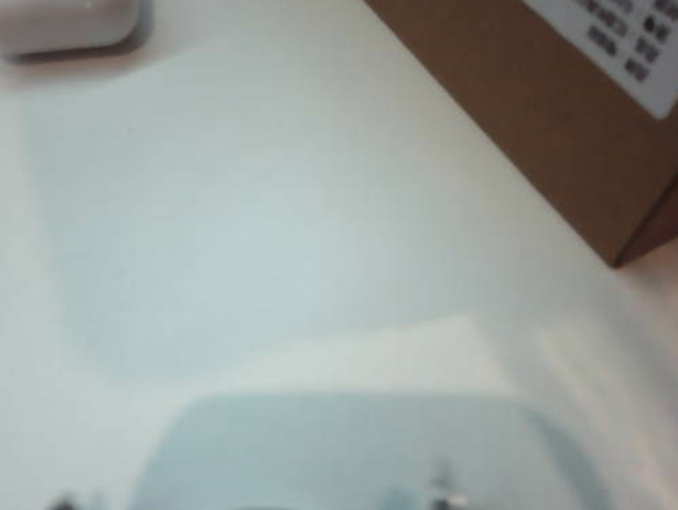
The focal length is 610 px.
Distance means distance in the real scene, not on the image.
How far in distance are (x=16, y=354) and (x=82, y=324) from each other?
1.3 cm

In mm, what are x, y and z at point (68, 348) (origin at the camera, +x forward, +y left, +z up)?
(122, 54, -19)

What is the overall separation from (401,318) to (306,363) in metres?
0.022

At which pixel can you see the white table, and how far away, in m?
(276, 226), 0.140 m

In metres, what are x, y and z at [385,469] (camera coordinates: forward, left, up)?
(0.112, -0.008, -0.039)

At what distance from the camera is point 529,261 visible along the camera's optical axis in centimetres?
13.7

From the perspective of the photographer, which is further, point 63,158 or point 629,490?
point 63,158

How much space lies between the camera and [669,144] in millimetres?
108

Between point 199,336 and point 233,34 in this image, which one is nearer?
point 199,336

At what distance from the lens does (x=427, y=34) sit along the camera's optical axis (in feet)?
0.527

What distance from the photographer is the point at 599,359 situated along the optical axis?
0.411 feet

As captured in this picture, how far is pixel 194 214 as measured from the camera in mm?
141

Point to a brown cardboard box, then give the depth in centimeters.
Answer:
(548, 89), 12.9 centimeters

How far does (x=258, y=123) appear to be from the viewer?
0.156m

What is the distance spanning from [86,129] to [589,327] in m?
0.126

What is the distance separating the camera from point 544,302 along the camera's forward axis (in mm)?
132

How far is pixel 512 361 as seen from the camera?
12.5 cm

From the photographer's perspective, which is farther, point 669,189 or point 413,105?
point 413,105

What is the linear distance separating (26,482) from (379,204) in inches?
3.61
